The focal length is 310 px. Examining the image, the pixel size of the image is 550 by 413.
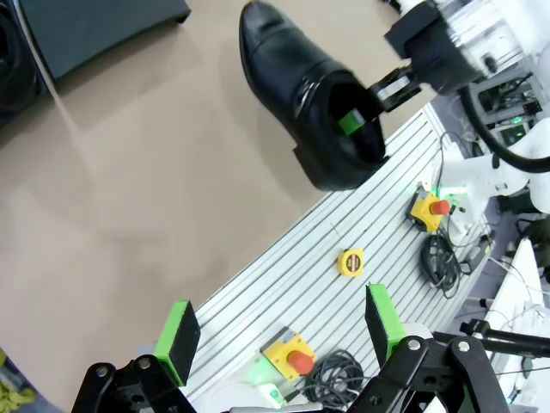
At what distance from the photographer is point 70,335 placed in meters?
0.333

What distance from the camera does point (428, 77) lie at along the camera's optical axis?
273 millimetres

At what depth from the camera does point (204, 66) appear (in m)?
0.439

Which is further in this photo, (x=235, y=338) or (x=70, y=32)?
(x=235, y=338)

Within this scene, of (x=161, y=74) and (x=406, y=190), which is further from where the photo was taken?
(x=406, y=190)

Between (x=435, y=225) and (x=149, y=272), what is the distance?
66.1 centimetres

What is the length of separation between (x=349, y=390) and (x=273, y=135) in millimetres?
572

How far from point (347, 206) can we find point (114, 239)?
49.2 centimetres

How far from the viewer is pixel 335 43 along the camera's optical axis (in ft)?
1.792

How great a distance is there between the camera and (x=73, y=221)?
35.1 cm

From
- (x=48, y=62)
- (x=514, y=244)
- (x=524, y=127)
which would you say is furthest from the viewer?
(x=514, y=244)

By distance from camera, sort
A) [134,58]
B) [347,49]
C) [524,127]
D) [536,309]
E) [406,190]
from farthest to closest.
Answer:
[524,127]
[536,309]
[406,190]
[347,49]
[134,58]

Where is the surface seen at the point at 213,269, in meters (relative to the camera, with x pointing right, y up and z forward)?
(-0.088, -0.080, 0.423)

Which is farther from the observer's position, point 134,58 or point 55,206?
point 134,58

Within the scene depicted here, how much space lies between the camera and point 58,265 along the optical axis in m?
0.337

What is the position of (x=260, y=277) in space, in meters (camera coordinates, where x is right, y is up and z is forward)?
(-0.031, -0.127, 0.598)

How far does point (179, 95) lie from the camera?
1.380 ft

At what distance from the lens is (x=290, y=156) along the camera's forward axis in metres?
0.485

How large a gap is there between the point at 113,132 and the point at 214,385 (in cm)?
48.4

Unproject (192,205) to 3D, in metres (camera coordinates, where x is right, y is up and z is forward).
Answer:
(-0.116, 0.009, 0.418)

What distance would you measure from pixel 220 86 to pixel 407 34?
28.4cm

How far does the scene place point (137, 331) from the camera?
372 millimetres
